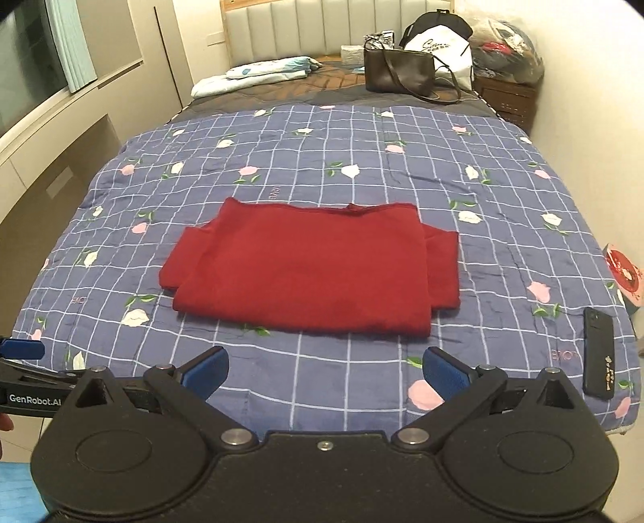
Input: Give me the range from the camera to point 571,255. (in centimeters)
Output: 46.6cm
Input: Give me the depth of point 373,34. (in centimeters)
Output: 136.6cm
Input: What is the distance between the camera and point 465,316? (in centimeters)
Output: 41.6cm
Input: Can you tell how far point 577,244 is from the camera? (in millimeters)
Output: 481mm
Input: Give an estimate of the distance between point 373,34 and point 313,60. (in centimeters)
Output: 48.2cm
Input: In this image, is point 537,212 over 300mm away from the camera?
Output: Yes
